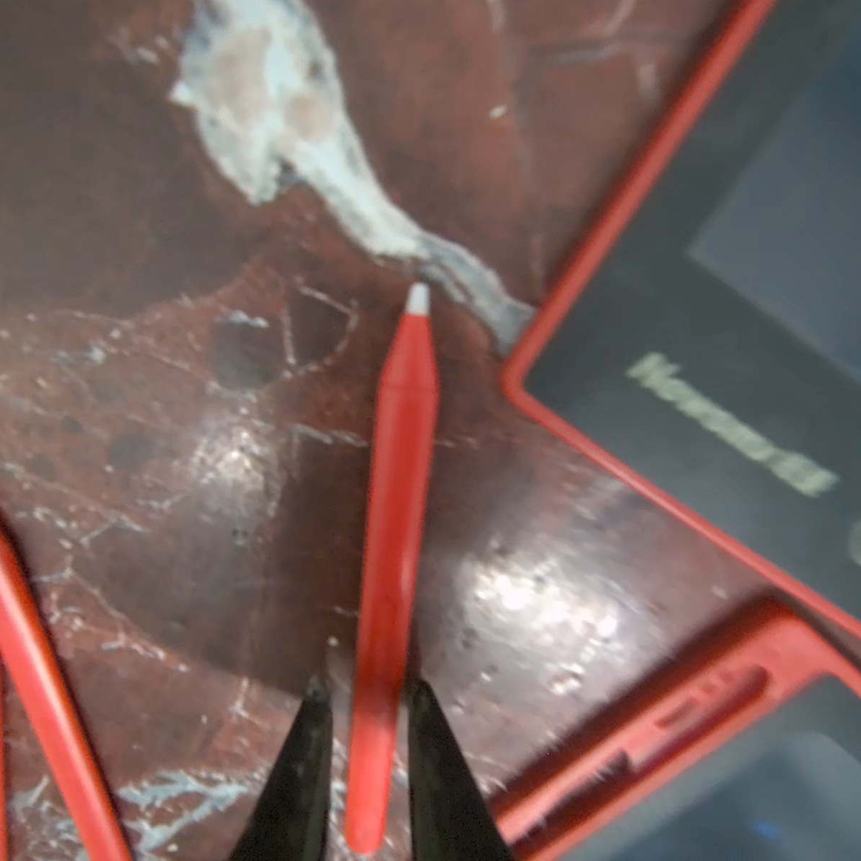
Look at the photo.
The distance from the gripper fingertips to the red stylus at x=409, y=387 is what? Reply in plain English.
The separation between the fingertips and the red stylus at x=409, y=387 measures 6.1 centimeters.

